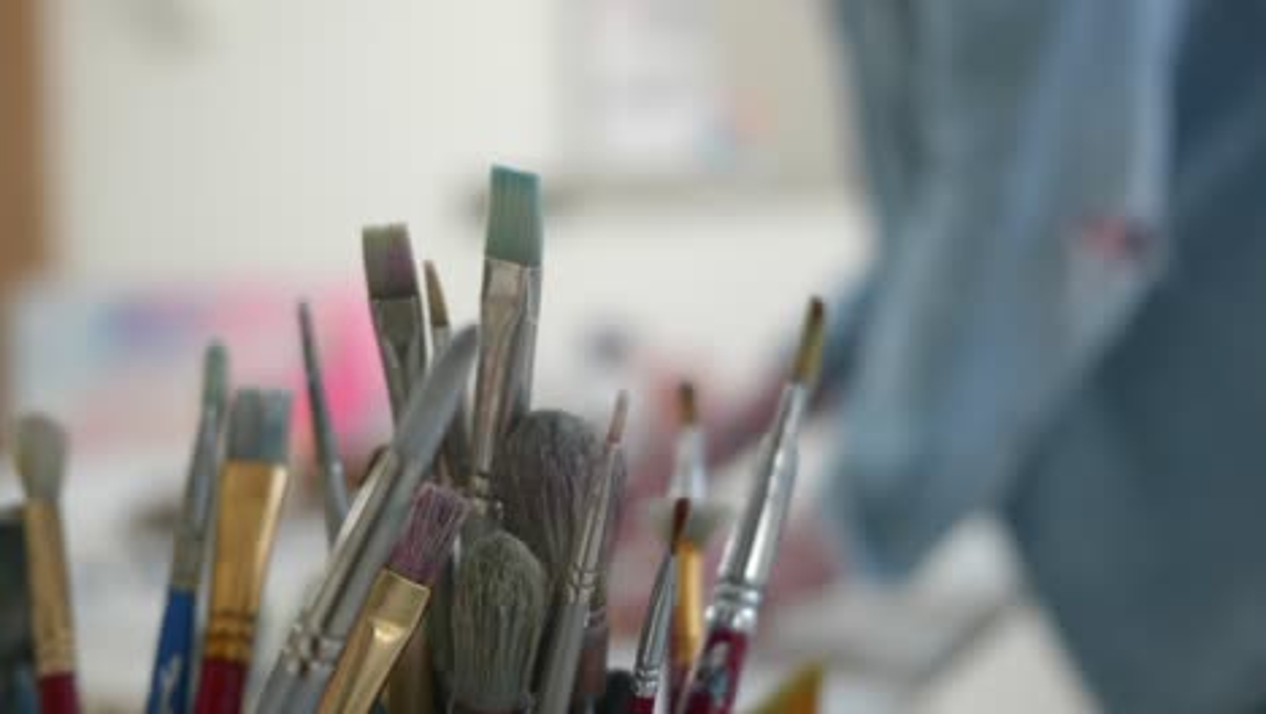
The round paintbrush seen at 547,485 is approximately 15 mm in width.
The true width of the paintbrush seen at 507,323 is 9 mm.
A grasp on the metal ferrule seen at 761,520 requires a jaw opening of about 6 mm.
By my estimate, the metal ferrule seen at 761,520 is 372 mm from the camera.
Based on the photo, the length of the metal ferrule seen at 761,520 is estimated at 43 mm.
